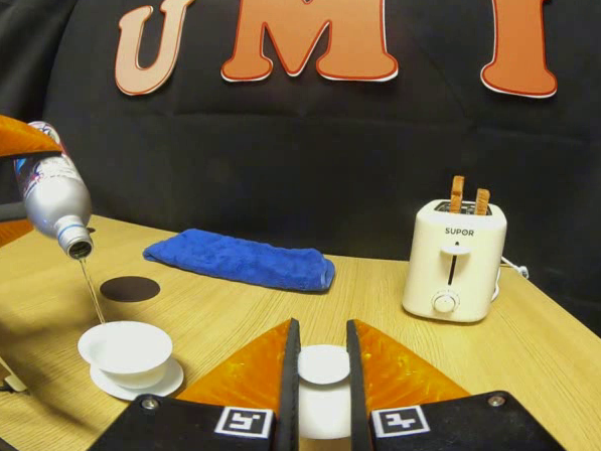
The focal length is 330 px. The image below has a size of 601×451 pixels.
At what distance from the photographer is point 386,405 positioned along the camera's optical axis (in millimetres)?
86

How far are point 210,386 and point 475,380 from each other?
0.272m

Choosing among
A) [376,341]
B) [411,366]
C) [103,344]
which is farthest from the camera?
[103,344]

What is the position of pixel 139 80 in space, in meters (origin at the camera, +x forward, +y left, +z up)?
(0.619, 0.392, 0.373)

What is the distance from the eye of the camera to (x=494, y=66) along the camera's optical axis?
1.277ft

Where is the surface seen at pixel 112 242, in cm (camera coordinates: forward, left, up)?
(62.1, 41.2, -5.5)

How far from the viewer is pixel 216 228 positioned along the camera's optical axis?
68.5 cm

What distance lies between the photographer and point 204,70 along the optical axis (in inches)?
22.21

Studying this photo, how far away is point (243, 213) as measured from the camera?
651 mm

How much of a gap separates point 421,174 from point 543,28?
1.266 feet

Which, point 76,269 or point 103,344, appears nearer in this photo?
point 103,344

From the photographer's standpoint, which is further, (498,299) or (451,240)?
(498,299)

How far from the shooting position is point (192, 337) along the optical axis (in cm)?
33.5

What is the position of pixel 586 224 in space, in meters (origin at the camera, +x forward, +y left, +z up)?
(0.431, -0.538, -0.026)

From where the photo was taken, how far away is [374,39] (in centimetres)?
44.3

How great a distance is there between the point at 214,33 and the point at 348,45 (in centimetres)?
29.0

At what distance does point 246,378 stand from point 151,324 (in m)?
0.303

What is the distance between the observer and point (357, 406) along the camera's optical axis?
88mm

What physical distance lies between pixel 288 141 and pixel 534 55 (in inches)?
18.87

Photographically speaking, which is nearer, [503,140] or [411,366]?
[411,366]

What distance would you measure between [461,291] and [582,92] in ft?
1.459

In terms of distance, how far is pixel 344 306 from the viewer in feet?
1.436

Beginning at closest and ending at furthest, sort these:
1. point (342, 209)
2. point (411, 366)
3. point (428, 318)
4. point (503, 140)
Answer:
1. point (411, 366)
2. point (428, 318)
3. point (503, 140)
4. point (342, 209)
